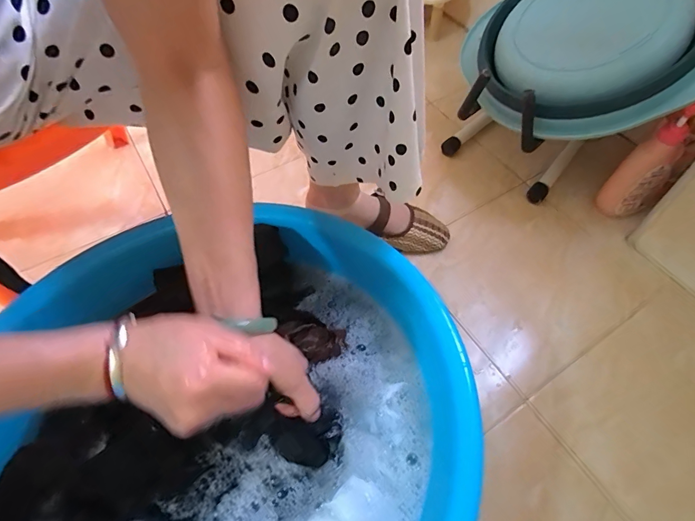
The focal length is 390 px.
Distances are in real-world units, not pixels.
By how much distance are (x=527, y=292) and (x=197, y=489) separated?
0.51 m

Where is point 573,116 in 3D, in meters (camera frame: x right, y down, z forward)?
(0.335, -0.213, 0.548)

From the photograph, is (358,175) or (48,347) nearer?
(48,347)

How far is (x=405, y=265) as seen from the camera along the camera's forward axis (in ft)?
1.45

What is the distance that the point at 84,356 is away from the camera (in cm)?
29.0

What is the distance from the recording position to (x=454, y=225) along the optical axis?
0.69 m

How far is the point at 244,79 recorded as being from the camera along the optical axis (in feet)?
1.16

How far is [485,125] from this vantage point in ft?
2.70

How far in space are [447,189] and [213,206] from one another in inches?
20.41

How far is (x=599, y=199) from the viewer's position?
66.9cm

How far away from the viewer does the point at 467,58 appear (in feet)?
2.30

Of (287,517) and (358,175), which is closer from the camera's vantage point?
(287,517)

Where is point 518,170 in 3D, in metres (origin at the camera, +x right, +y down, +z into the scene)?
(0.341, -0.179, 0.750)

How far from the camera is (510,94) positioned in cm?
58.9

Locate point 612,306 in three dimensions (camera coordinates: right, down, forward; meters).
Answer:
(0.406, 0.071, 0.562)

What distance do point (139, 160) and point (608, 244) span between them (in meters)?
0.88

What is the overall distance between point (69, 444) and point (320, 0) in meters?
0.48

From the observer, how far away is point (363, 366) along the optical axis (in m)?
0.46

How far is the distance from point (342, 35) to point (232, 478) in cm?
42.3

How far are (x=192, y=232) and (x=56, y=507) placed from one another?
1.031 ft

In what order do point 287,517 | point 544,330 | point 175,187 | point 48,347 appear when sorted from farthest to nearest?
point 544,330 > point 287,517 > point 175,187 > point 48,347

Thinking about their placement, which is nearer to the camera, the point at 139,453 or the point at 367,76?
the point at 367,76

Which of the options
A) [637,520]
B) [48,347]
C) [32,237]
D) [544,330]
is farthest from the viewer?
[32,237]
